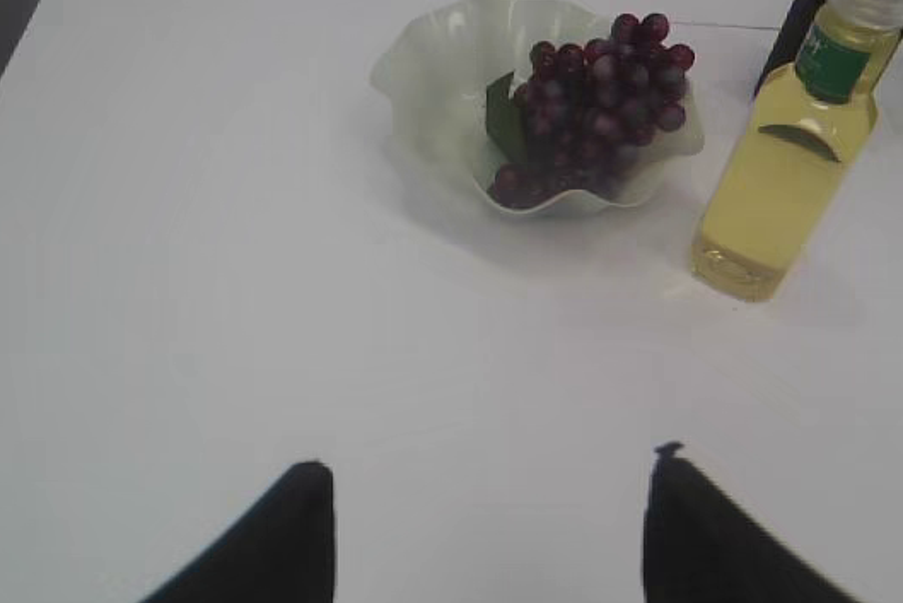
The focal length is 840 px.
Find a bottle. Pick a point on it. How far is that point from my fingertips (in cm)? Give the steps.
Where the fingertips would meet: pixel (489, 519), depth: about 12.0 cm
Bottle: pixel (811, 122), depth: about 42.3 cm
Ahead = object depth - fingertip depth = 42.3 - 12.0 = 30.3 cm
Right of the fingertips: about 16.6 cm
Down from the fingertips: about -12.0 cm
Straight-line distance = sqrt(ahead^2 + right^2 + down^2) = sqrt(30.3^2 + 16.6^2 + (-12.0)^2) = 36.6 cm
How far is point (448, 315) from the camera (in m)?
0.489
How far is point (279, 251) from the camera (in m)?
0.505
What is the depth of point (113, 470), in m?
0.408
